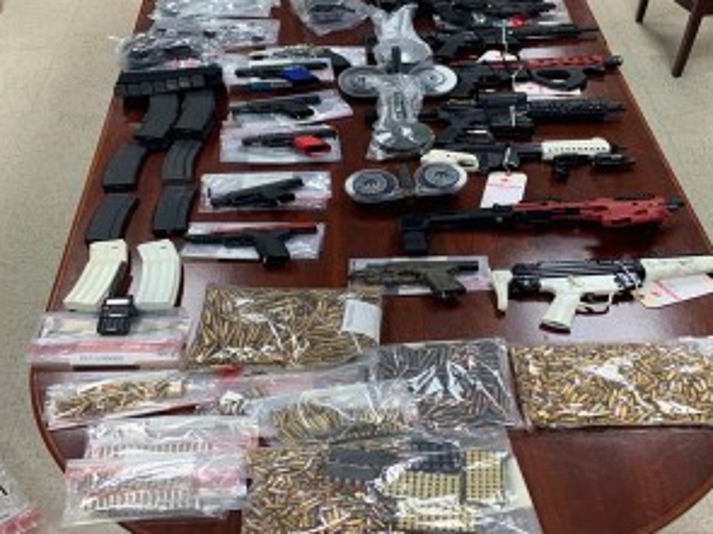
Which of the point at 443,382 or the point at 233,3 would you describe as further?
the point at 233,3

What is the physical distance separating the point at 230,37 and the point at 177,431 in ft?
4.39

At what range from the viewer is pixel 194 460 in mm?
1329

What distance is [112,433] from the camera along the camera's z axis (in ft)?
4.52

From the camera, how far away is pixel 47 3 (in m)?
4.03

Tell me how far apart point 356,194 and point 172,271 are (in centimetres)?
40

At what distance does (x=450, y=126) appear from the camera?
1931 mm

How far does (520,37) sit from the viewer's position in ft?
7.49

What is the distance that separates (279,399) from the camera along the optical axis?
1.41 meters

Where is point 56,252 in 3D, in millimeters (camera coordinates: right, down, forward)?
(-936, -48, 2667)

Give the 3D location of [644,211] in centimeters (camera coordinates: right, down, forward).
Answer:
(58, -11, 164)

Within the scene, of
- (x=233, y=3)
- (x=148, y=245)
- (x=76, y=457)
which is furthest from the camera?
(x=233, y=3)

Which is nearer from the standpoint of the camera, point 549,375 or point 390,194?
point 549,375

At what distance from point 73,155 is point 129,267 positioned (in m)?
1.58

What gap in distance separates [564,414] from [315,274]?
54cm

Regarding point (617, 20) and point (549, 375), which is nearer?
point (549, 375)

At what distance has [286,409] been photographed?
1.39 meters

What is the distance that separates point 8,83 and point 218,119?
1.84 metres

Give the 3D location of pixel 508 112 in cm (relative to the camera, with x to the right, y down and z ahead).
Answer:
(37, -37, 196)

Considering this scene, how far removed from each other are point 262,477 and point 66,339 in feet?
1.52

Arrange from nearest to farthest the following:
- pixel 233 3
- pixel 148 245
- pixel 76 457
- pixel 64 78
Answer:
pixel 76 457
pixel 148 245
pixel 233 3
pixel 64 78

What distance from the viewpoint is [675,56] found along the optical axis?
11.6 feet

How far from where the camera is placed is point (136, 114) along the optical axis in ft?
6.69
